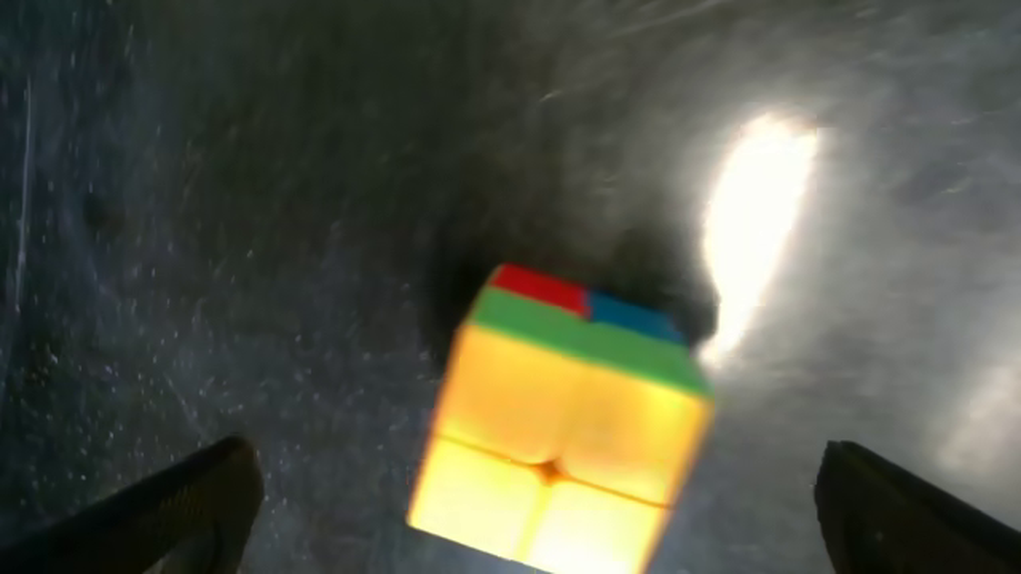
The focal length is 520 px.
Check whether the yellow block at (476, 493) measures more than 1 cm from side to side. Yes.
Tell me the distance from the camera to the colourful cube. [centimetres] 10.2 cm.
